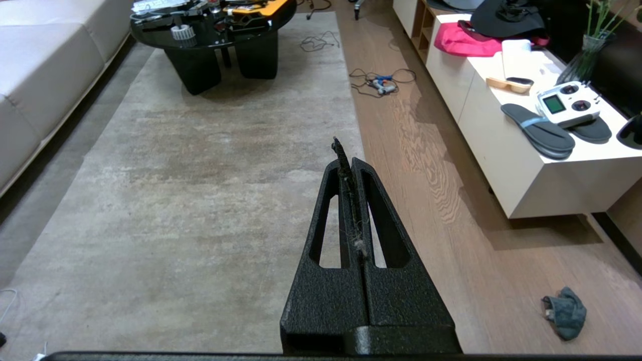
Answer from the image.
The cloth is roughly 0.124 metres across.
The camera sees the cloth at a depth of 1.028 metres.
